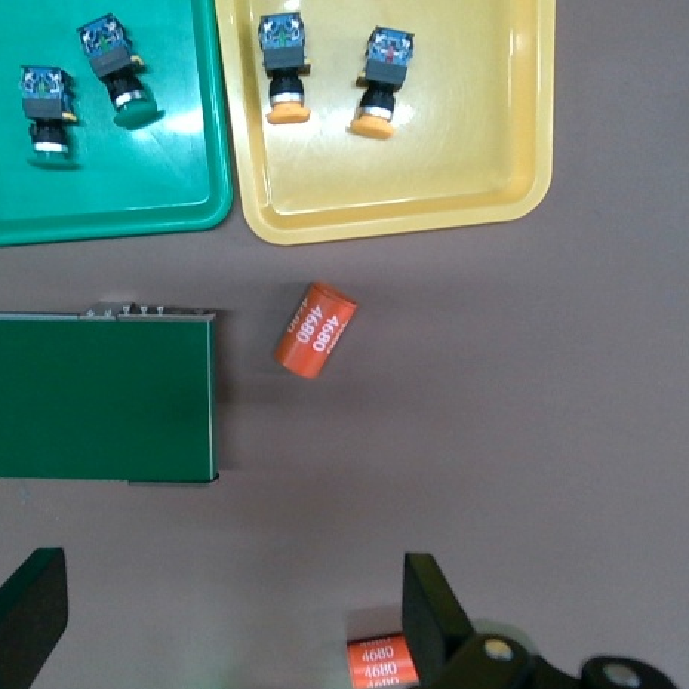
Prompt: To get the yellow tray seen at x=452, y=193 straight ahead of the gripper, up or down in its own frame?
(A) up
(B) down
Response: A

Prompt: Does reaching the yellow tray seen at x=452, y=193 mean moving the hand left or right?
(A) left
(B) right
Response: B

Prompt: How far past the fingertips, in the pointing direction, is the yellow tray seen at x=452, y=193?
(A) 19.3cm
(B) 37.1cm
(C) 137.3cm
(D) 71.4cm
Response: B

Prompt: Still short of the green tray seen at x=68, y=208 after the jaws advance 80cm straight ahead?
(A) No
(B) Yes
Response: A

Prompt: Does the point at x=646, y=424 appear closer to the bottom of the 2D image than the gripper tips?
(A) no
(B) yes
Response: A

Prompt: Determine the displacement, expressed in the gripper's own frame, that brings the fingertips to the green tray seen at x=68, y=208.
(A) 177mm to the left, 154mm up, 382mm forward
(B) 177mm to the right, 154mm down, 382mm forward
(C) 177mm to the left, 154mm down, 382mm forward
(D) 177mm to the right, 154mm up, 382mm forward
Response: A

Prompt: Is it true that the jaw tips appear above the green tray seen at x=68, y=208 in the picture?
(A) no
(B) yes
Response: A

